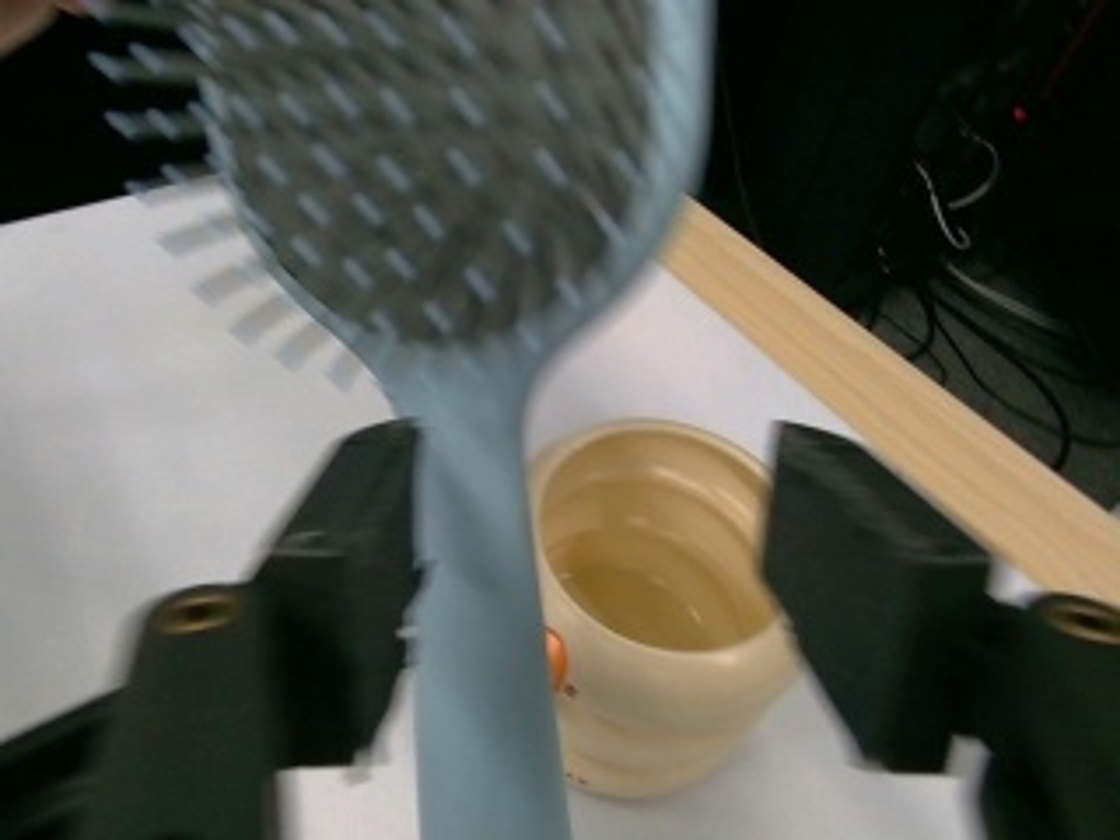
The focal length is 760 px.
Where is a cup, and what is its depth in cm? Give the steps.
Pixel: (691, 491)
Endpoints: (641, 422), (689, 783)
Size in pixels = sqrt((689 - 641)^2 + (783 - 422)^2) = 364 px
True size ≈ 12.2 cm
Distance = focal length * true size / size in pixels = 760 * 12.2 / 364 = 25.5 cm
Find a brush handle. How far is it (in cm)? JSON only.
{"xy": [484, 701], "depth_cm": 12.9}
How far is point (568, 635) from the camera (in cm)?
20.2
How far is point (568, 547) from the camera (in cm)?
26.7
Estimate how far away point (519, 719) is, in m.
0.130
